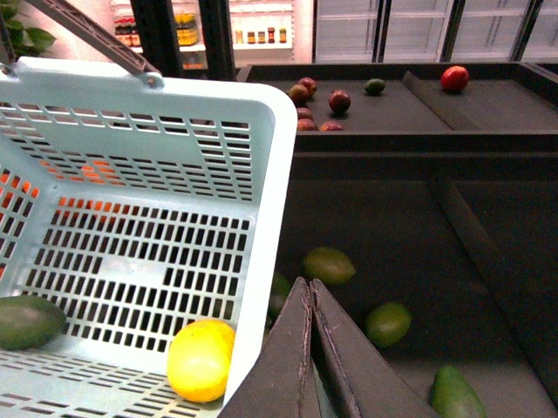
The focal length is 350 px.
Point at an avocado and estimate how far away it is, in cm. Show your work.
Position in the image: (31, 320)
Endpoints: (33, 296), (33, 347)
Size in pixels = 347 - 296 = 51 px
Actual size: about 5.5 cm
Depth = focal length * actual size / size in pixels = 350 * 5.5 / 51 = 37.7 cm
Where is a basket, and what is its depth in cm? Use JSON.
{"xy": [144, 189], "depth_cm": 45.7}
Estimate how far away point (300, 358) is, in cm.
6.8
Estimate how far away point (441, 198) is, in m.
0.812
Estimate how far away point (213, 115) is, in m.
0.298
